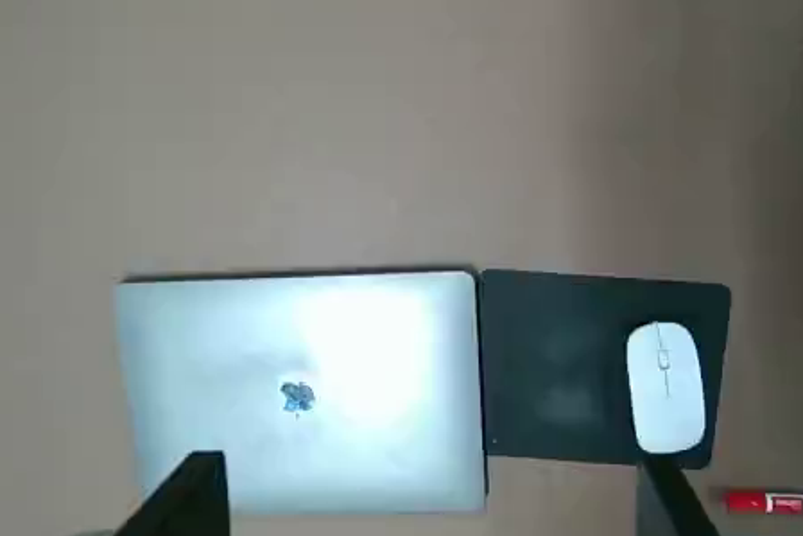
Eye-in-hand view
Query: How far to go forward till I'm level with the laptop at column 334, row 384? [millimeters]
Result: 415 millimeters.
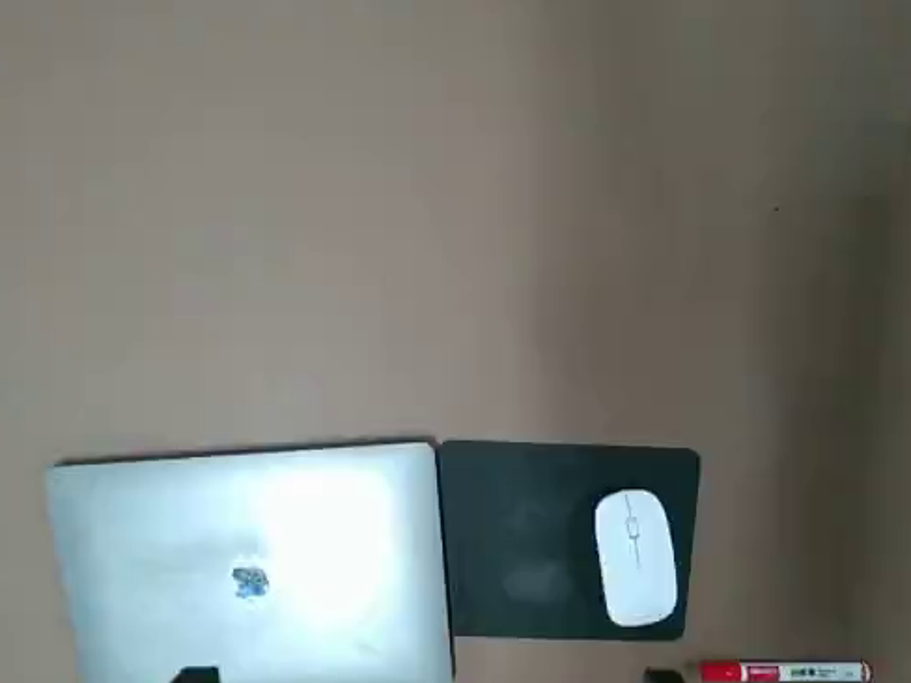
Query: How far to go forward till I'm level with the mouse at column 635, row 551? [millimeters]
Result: 401 millimeters.
